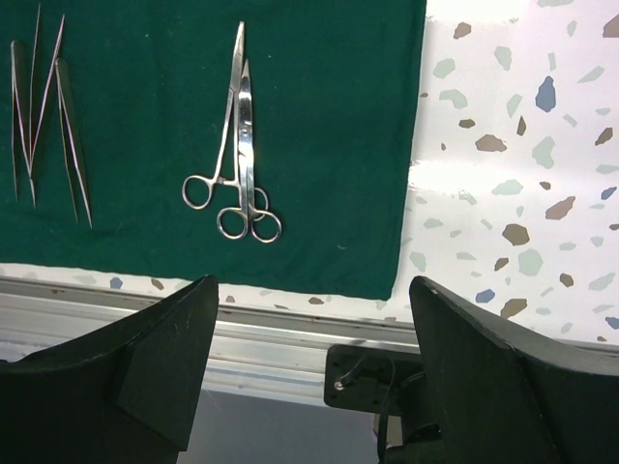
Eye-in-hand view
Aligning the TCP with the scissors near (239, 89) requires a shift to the left.
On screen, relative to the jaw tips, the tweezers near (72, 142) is higher.
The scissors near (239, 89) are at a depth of 269 millimeters.
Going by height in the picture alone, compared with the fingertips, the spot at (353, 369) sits lower.
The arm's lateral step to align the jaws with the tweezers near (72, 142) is 193 millimeters left.
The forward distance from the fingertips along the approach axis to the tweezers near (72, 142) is 167 millimeters.
